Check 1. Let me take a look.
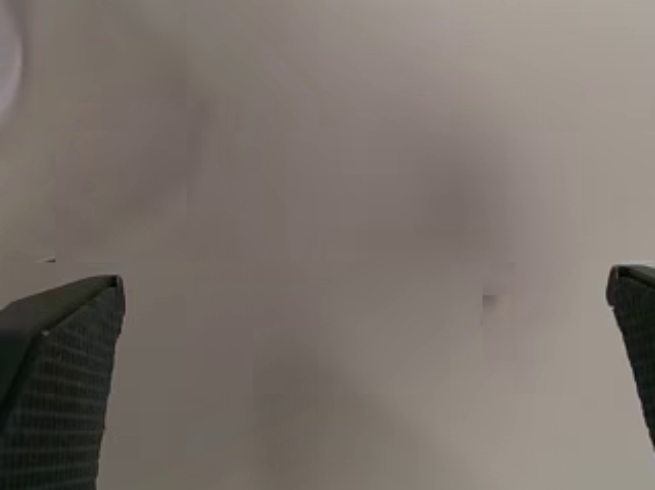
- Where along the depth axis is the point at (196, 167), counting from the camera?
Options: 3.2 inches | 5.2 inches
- 5.2 inches
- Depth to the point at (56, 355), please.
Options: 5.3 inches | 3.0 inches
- 3.0 inches
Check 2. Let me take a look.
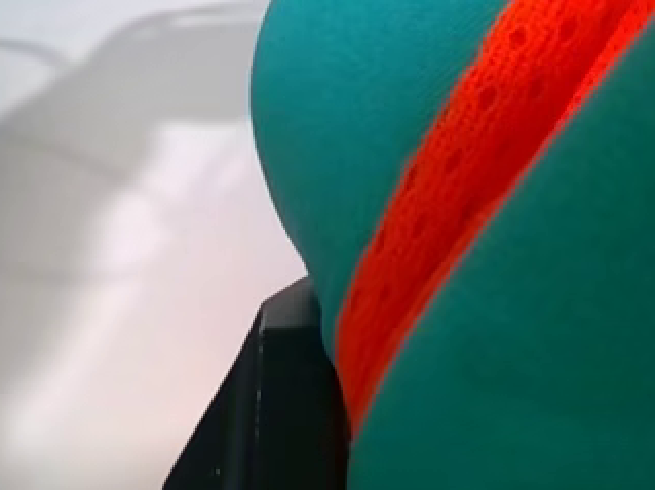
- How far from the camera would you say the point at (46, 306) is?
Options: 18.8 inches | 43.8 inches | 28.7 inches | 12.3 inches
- 12.3 inches
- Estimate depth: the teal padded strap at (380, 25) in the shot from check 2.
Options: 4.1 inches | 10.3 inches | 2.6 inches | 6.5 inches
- 2.6 inches
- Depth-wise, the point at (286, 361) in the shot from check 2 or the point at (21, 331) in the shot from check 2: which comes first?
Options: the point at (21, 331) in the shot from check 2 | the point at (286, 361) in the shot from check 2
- the point at (286, 361) in the shot from check 2
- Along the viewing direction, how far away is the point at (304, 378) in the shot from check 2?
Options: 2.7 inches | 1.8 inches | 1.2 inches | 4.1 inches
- 2.7 inches
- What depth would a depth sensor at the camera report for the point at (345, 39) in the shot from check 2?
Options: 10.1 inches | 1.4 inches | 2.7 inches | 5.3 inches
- 2.7 inches
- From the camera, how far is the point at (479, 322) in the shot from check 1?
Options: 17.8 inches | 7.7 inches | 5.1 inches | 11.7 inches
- 5.1 inches
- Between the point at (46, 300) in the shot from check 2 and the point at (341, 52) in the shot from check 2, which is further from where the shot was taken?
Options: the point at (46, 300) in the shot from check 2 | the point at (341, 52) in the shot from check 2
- the point at (46, 300) in the shot from check 2
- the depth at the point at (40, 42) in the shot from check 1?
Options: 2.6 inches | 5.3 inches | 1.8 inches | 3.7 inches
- 5.3 inches
